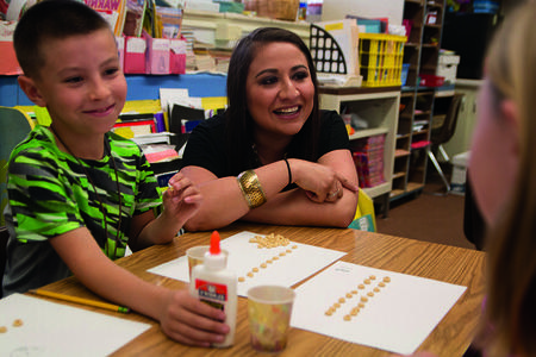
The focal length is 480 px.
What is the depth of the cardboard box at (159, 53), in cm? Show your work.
Edge pixels: (158, 38), (157, 75)
Real size ~ 17.6 cm
Apparent size = sqrt((158 - 157)**2 + (75 - 38)**2) = 37 px
Depth = focal length * real size / apparent size = 480 * 17.6 / 37 = 228.3 cm
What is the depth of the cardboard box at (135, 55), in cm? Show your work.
Edge pixels: (135, 37), (134, 74)
Real size ~ 17.1 cm
Apparent size = sqrt((135 - 134)**2 + (74 - 37)**2) = 37 px
Depth = focal length * real size / apparent size = 480 * 17.1 / 37 = 221.8 cm
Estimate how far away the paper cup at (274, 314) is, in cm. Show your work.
Edge pixels: (271, 285), (271, 352)
Real size ~ 9.5 cm
Apparent size = 352 - 285 = 67 px
Depth = focal length * real size / apparent size = 480 * 9.5 / 67 = 68.1 cm
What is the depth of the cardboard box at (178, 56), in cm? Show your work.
Edge pixels: (178, 39), (177, 74)
Real size ~ 17.9 cm
Apparent size = sqrt((178 - 177)**2 + (74 - 39)**2) = 35 px
Depth = focal length * real size / apparent size = 480 * 17.9 / 35 = 245.5 cm
